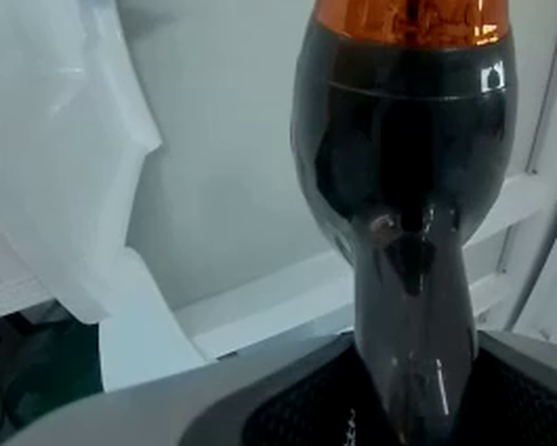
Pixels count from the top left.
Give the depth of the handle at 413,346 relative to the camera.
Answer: Approximately 3.5 in.
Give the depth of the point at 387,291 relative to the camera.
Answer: Approximately 3.8 in.
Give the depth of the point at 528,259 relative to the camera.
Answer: Approximately 75.5 in.
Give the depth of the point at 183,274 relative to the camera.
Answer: Approximately 53.9 in.
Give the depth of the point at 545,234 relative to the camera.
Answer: Approximately 68.0 in.
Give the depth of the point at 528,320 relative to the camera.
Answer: Approximately 92.0 in.
